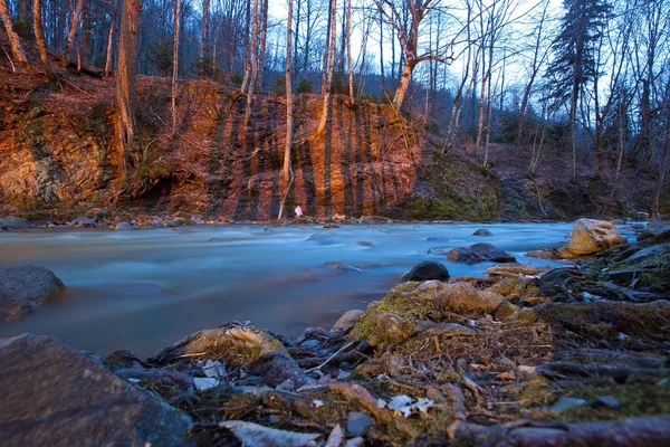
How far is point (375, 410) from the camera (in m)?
1.220
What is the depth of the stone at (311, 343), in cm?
235.9
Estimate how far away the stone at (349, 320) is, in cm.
271.8
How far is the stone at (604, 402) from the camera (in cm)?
92.6
